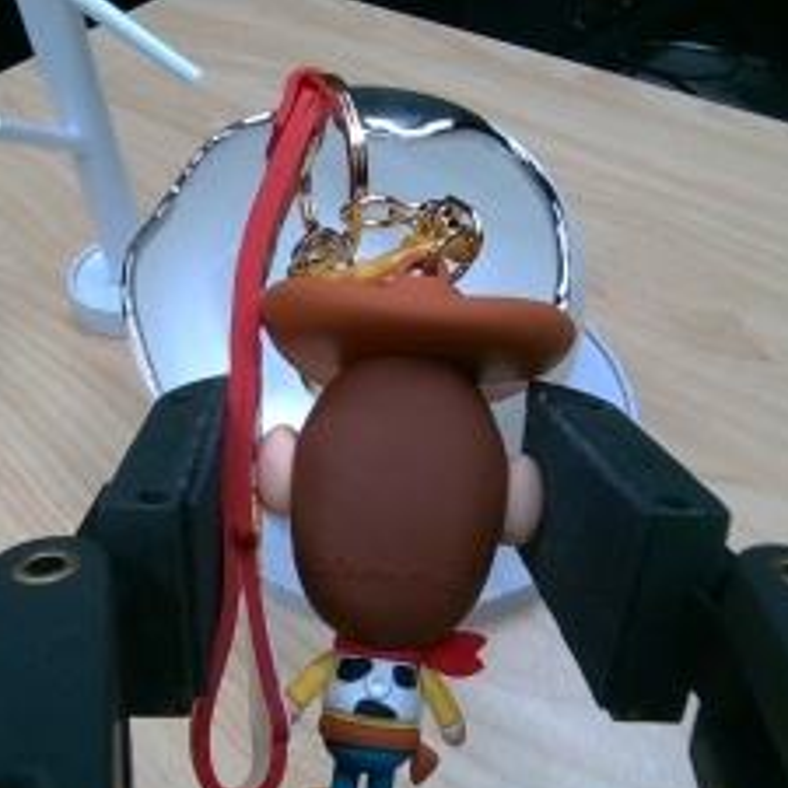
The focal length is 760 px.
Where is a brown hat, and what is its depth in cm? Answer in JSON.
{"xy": [337, 320], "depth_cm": 8.7}
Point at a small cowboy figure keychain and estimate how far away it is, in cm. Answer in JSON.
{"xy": [404, 492], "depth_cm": 8.2}
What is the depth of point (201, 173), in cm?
24.7
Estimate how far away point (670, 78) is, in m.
1.62
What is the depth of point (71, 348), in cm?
33.7
